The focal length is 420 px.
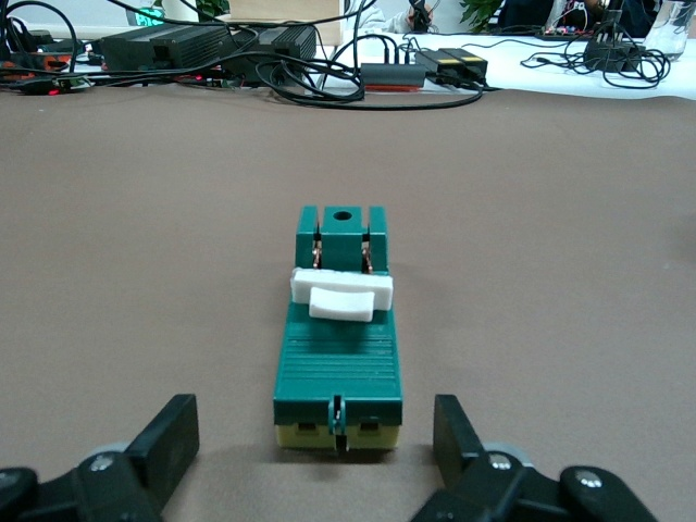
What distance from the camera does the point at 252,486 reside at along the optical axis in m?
0.141

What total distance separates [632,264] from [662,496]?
148mm

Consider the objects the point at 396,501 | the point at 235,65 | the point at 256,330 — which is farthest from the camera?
the point at 235,65

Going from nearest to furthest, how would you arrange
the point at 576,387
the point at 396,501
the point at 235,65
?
the point at 396,501
the point at 576,387
the point at 235,65

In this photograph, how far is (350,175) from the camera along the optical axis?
13.84 inches

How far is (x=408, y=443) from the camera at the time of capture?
0.155 meters

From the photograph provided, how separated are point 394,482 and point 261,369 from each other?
0.073m

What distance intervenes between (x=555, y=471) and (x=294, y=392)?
0.314 ft

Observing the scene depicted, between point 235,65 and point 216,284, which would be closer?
point 216,284

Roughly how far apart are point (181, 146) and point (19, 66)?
413 mm

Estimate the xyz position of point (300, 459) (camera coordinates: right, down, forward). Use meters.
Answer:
(-0.018, 0.069, 0.149)

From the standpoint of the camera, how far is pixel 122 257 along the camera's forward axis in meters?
0.252

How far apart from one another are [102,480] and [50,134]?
455mm

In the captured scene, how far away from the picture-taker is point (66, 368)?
18.3cm

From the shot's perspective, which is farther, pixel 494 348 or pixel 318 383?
pixel 494 348

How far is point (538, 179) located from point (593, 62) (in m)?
0.542

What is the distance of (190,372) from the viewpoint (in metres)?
0.182

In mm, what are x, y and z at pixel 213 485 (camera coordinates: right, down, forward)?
(-47, 75, 142)

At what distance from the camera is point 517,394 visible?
6.82 inches

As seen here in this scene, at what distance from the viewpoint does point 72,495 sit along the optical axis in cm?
9.9

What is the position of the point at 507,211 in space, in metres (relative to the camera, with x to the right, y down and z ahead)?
(0.112, -0.039, 0.302)

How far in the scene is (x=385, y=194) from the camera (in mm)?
324

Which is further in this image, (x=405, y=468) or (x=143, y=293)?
(x=143, y=293)
